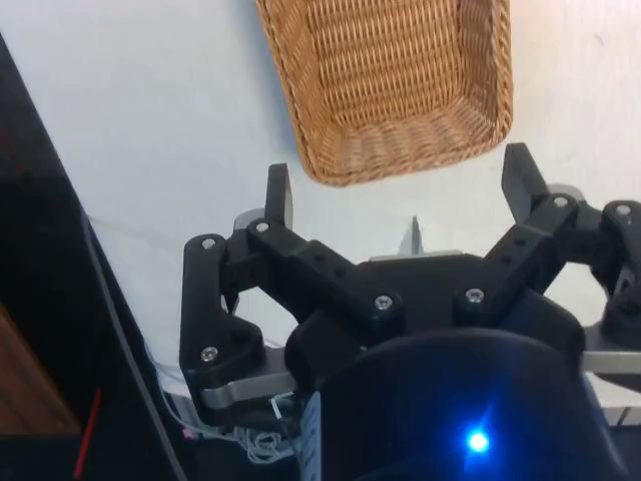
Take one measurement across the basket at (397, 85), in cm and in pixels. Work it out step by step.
Physical size ~ 19.3 cm
Edges: (285, 92), (511, 92)
Size in pixels = 511 - 285 = 226 px
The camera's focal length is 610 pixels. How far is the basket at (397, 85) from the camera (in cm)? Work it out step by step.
Depth = focal length * physical size / size in pixels = 610 * 19.3 / 226 = 52.1 cm
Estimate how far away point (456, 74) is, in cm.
56.3
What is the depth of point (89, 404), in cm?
119.5
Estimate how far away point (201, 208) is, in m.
0.70
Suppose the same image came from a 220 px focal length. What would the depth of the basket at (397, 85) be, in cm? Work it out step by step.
Depth = focal length * physical size / size in pixels = 220 * 19.3 / 226 = 18.8 cm
